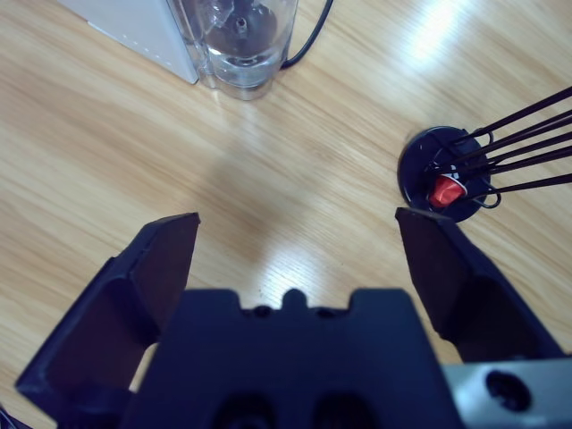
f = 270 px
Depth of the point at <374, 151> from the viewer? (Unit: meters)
0.298 meters
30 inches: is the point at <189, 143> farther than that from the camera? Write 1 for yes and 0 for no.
0
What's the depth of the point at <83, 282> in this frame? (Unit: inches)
10.2 inches
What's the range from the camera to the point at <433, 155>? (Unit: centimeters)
29.5 centimeters
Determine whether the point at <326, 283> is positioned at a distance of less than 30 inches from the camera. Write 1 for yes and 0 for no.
1
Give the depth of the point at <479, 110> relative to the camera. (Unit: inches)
12.4 inches
